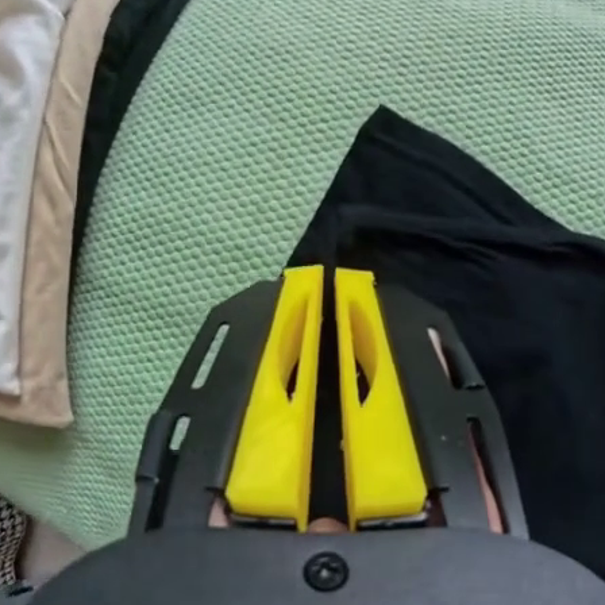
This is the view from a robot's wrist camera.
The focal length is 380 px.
the point at (500, 258) depth: 18 cm
the point at (154, 181) / the point at (500, 258) distance: 21 cm
estimated 3D distance, the point at (403, 92) to the point at (585, 403): 21 cm
the point at (400, 23) range from camera: 20 cm
which nearer the point at (154, 181) or the point at (585, 403): The point at (585, 403)
